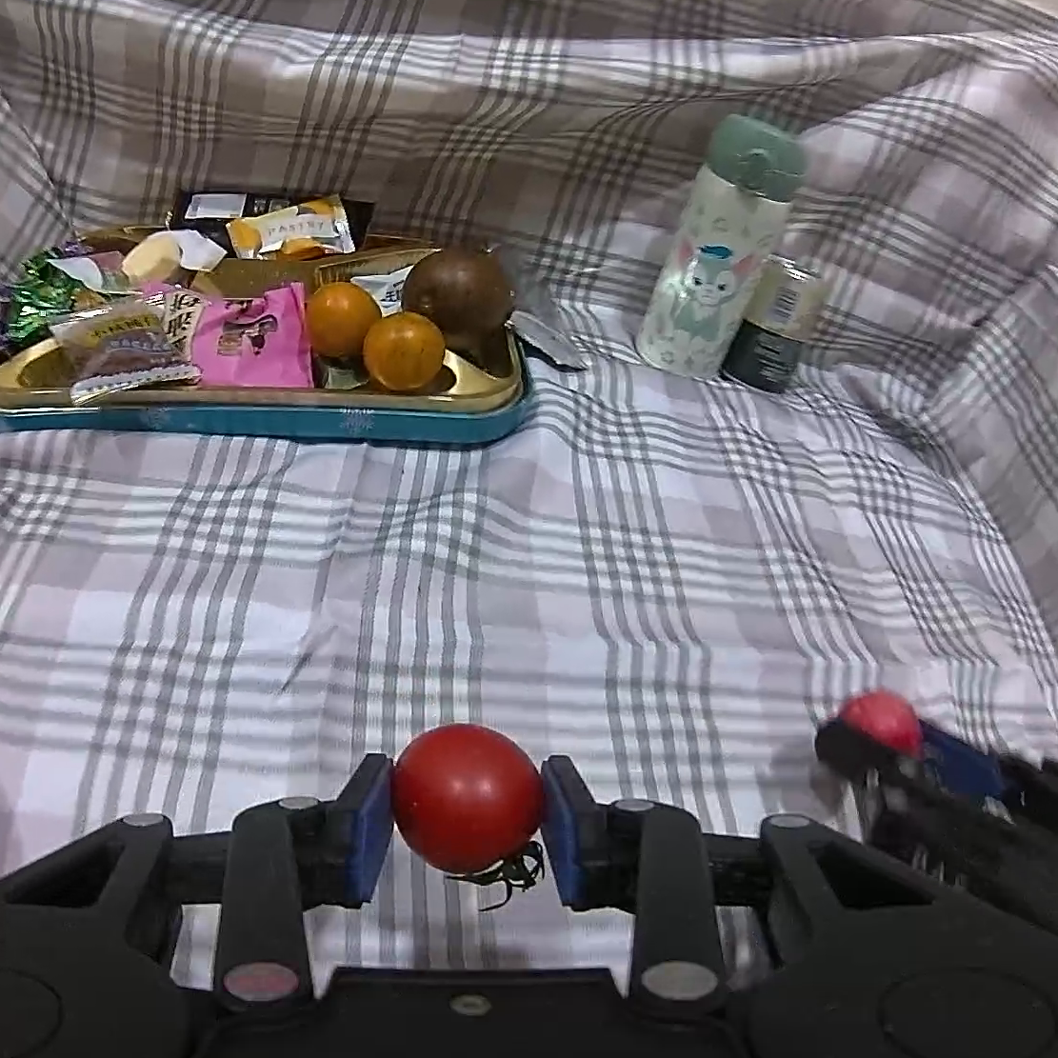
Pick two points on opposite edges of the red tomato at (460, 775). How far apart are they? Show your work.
Actual span ≈ 3.1 cm
Opposite edges: (444, 725), (491, 868)
Span in the image = √((491 − 444)² + (868 − 725)²) = 151 px
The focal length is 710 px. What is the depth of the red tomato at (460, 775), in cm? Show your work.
Distance from the camera = focal length × actual span ÷ span in the image = 710 × 3.1 ÷ 151 = 14.6 cm
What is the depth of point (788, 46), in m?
0.322
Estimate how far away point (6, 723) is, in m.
0.220
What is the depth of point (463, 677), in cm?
27.2
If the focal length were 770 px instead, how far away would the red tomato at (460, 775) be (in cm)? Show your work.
Distance from the camera = focal length × actual span ÷ span in the image = 770 × 3.1 ÷ 151 = 15.8 cm
